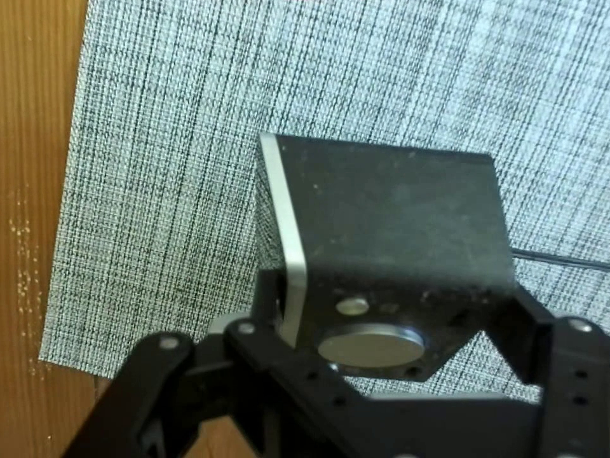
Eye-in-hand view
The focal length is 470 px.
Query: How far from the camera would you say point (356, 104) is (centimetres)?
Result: Approx. 24.1 cm
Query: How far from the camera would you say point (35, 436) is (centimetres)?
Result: Approx. 31.3 cm
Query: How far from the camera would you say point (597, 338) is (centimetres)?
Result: Approx. 11.7 cm
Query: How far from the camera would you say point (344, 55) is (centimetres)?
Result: Approx. 23.5 cm
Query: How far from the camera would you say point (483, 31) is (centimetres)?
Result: Approx. 23.0 cm
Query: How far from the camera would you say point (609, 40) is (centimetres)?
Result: Approx. 22.9 cm
